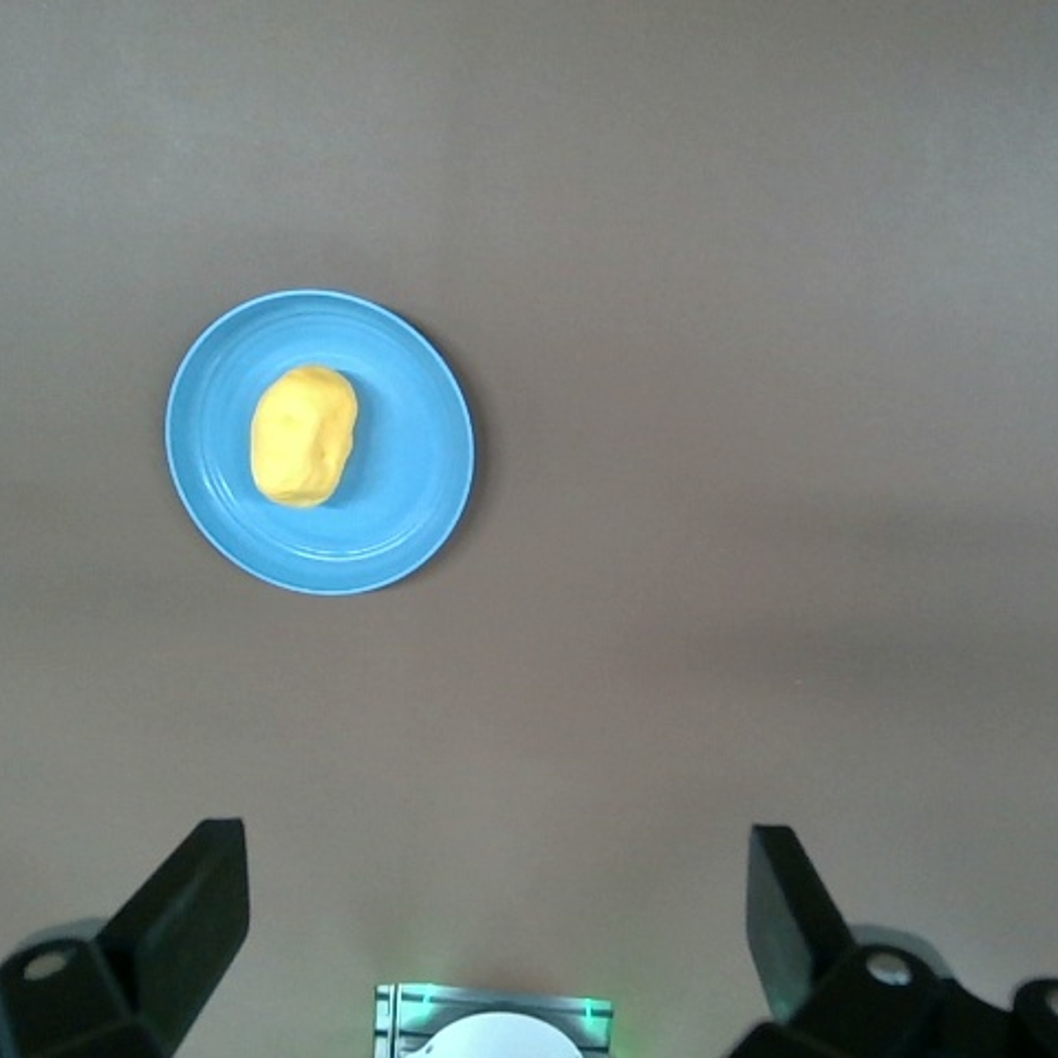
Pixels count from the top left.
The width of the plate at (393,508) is 201 mm.
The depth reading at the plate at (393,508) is 577 mm.
